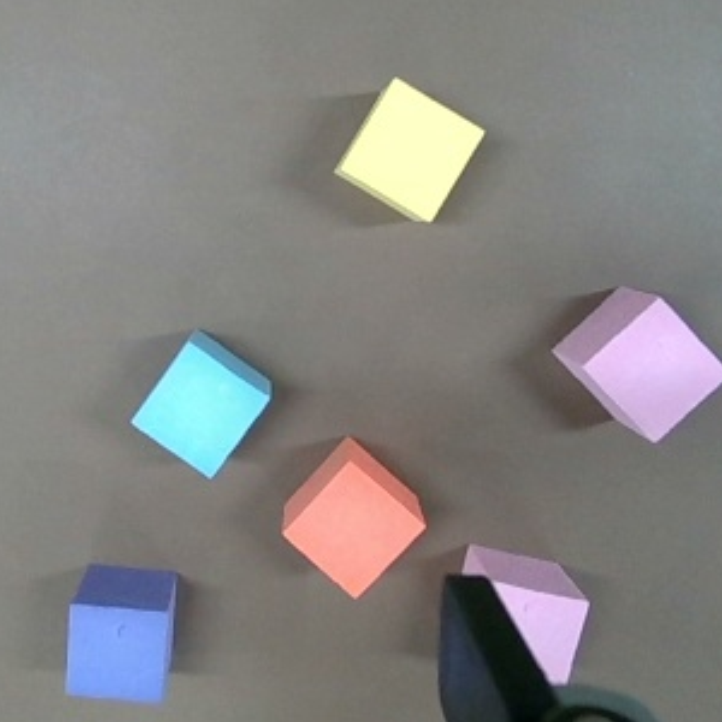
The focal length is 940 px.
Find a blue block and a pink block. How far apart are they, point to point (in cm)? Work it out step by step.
Blue block: pixel (208, 398), depth ≈ 55.2 cm
Pink block: pixel (636, 354), depth ≈ 53.6 cm
Gap across the image ≈ 24.9 cm
Depth gap = 55.2 - 53.6 = 1.6 cm
Distance = sqrt(gap across the image^2 + depth gap^2) = sqrt(24.9^2 + 1.6^2) = 25.0 cm
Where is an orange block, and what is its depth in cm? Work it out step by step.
Location: (352, 516)
Opposite edges: (312, 562), (392, 475)
Size in pixels = sqrt((392 - 312)^2 + (562 - 475)^2) = 118 px
True size ≈ 7.1 cm
Distance from the camera = focal length * true size / size in pixels = 940 * 7.1 / 118 = 56.6 cm
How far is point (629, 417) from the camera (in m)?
0.54
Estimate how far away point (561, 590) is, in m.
0.56
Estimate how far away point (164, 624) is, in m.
0.57
